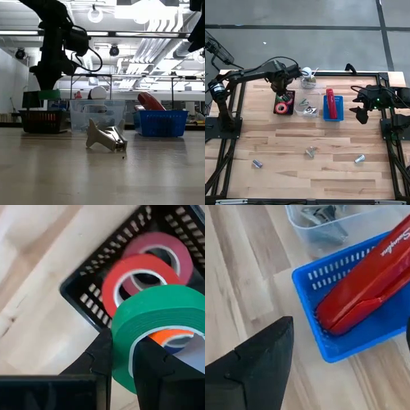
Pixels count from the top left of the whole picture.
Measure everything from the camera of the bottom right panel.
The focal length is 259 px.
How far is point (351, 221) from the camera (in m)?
0.306
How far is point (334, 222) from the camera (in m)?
0.298
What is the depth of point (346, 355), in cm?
25.0
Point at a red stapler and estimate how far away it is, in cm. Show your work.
Position in the image: (389, 268)
Edges: (369, 252), (400, 288)
Span in the image = √((400 - 369)² + (288 - 252)²) = 48 px
Physical span ≈ 4.9 cm
Distance from the camera = focal length × physical span / span in the image = 259 × 4.9 / 48 = 26.4 cm
